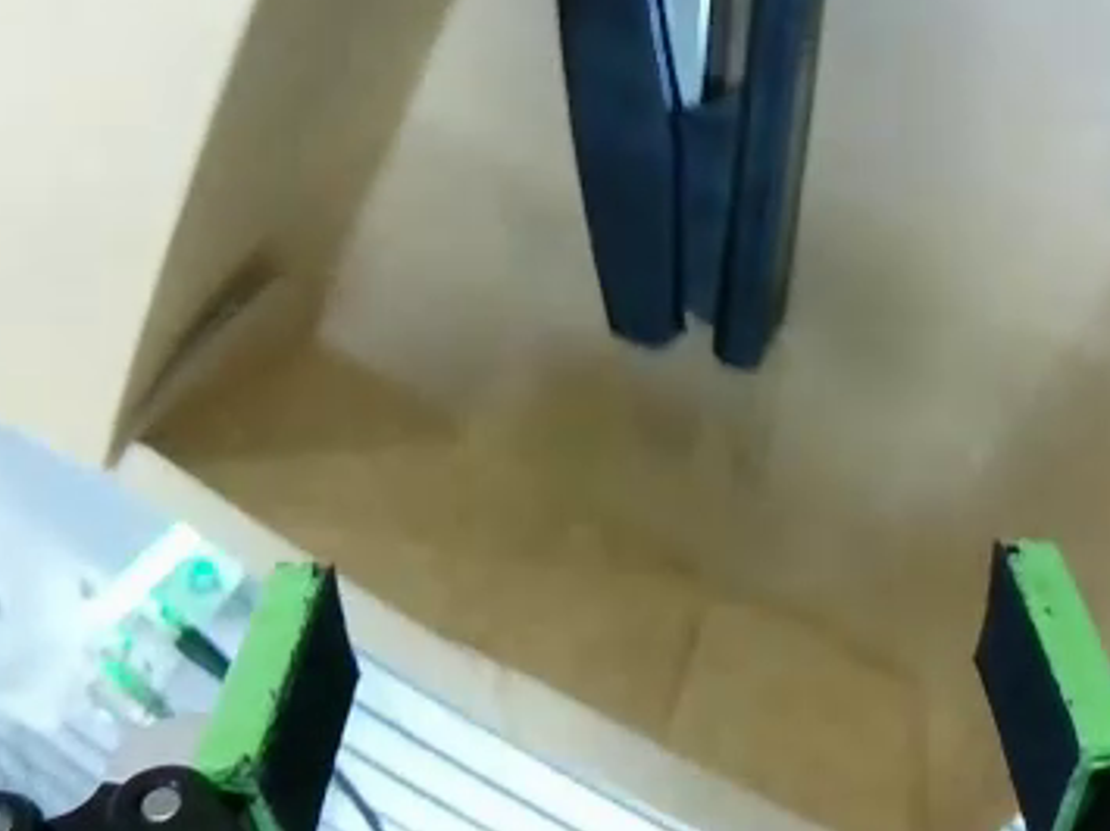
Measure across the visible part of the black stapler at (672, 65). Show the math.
Real size ≈ 4.9 cm
Edges: (564, 65), (814, 65)
Size in pixels = 814 - 564 = 250 px
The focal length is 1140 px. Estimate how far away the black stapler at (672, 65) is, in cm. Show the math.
Depth = focal length * real size / size in pixels = 1140 * 4.9 / 250 = 22.3 cm
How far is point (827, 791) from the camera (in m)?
0.206
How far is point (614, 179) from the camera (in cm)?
22.4
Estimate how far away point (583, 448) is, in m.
0.272
